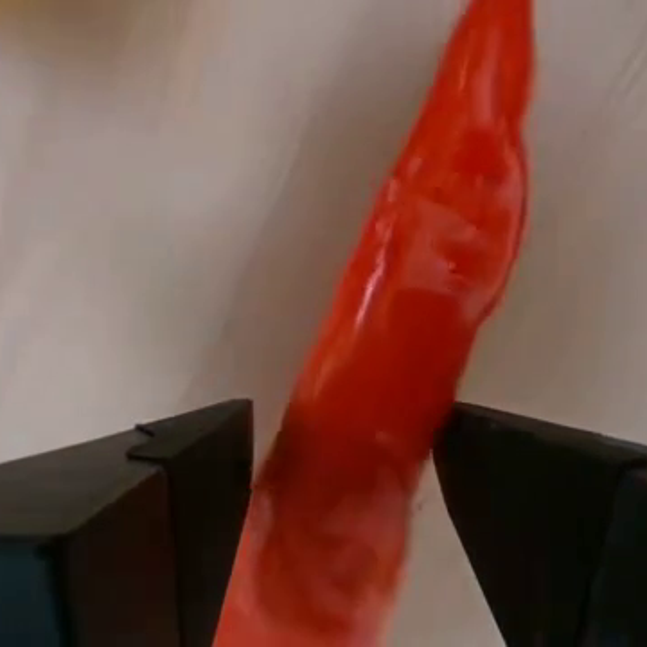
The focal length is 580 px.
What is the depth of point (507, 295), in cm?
12.7
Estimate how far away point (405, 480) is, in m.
0.104
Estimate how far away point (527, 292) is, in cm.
12.7
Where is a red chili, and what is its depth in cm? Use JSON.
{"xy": [319, 565], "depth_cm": 10.4}
